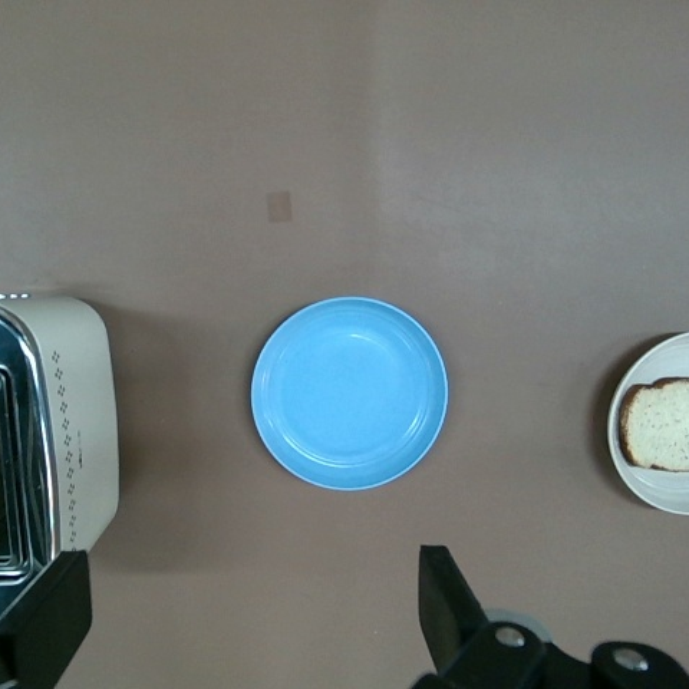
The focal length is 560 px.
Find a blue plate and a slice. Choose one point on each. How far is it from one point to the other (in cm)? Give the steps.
Blue plate: pixel (350, 381), depth ≈ 57.2 cm
Slice: pixel (682, 424), depth ≈ 57.5 cm
Gap in the image plane ≈ 35.0 cm
Depth gap = 57.5 - 57.2 = 0.3 cm
Distance = √(gap in the image plane² + depth gap²) = √(35.0² + 0.3²) = 35.0 cm
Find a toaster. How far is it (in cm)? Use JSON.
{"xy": [9, 372], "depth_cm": 38.8}
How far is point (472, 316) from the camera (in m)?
0.57
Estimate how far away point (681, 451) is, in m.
0.58
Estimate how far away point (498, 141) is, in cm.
55.4
